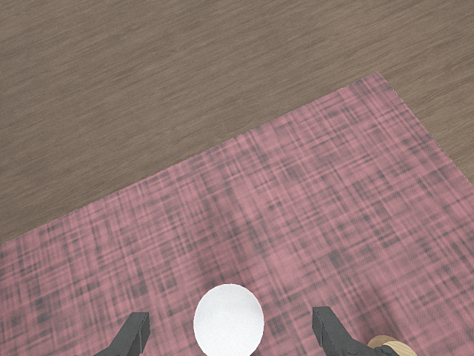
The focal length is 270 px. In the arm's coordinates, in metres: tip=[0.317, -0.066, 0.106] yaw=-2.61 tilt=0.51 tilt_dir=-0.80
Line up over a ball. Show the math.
Ball: pixel (229, 322)
Going straight down, the gripper lands at: (241, 307)
Error right in the picture ≈ -0.009 m
Error up in the picture ≈ -0.009 m
Picture right, in the arm's axes = (cos(yaw), sin(yaw)) = (cos(-2.61), sin(-2.61)) = (-0.862, -0.507)
Picture up, in the arm's axes = (-sin(yaw), cos(yaw)) = (0.507, -0.862)
Move = error right · picture right + error up · picture up = -0.009 · (-0.862, -0.507) + (-0.009) · (0.507, -0.862) = (0.003, 0.012) m
Target = tip + move = (0.317, -0.066) + (0.003, 0.012) = (0.320, -0.054) m
Distance to move = √(0.003² + 0.012²) = 0.012 m
Lined up already (within 0.02 m)? 0.012 < 0.02, so yes
